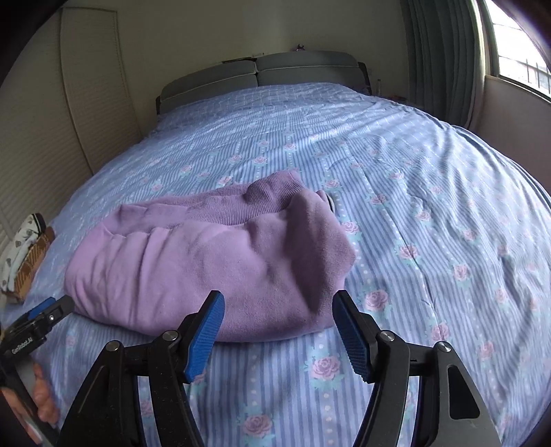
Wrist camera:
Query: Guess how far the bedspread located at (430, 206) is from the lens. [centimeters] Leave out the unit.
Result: 22.0
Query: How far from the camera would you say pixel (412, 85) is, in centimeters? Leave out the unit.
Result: 138.9
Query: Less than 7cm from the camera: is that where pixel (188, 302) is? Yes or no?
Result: No.
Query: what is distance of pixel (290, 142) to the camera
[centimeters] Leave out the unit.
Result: 39.6
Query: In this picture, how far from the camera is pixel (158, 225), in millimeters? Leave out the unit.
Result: 226
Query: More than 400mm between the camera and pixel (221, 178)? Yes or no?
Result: No.
